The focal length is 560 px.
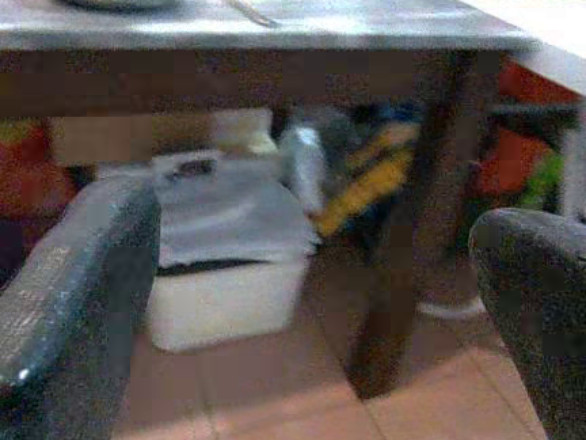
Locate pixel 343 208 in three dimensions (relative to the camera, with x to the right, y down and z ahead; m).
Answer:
(0.105, -0.025, 1.141)

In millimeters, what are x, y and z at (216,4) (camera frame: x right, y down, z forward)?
(-78, -218, 545)

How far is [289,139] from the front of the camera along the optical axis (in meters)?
1.160

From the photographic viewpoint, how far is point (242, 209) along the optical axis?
3.336 ft

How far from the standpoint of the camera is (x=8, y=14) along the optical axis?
450mm

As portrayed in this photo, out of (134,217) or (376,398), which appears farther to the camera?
(376,398)

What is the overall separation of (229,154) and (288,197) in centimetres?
16.4

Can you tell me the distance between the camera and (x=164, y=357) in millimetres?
1050

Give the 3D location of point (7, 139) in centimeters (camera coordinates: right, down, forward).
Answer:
(-50.0, -14.1, 95.1)

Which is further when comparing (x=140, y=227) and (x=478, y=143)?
(x=478, y=143)

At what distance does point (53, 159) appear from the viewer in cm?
99.2

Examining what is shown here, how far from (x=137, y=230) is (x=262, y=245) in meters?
0.903

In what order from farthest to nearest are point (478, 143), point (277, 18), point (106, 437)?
1. point (478, 143)
2. point (277, 18)
3. point (106, 437)

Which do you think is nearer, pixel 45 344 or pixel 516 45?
pixel 45 344

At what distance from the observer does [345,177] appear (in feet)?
3.728

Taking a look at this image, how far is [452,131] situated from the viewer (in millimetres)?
688

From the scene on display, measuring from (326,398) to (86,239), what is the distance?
1014 mm

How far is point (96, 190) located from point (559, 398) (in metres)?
0.076

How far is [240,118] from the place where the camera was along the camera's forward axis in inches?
45.45

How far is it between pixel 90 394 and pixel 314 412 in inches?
39.00

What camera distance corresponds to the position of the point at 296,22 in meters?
0.532

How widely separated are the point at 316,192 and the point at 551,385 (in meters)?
1.076

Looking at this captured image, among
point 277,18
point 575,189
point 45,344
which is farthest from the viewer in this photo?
point 575,189
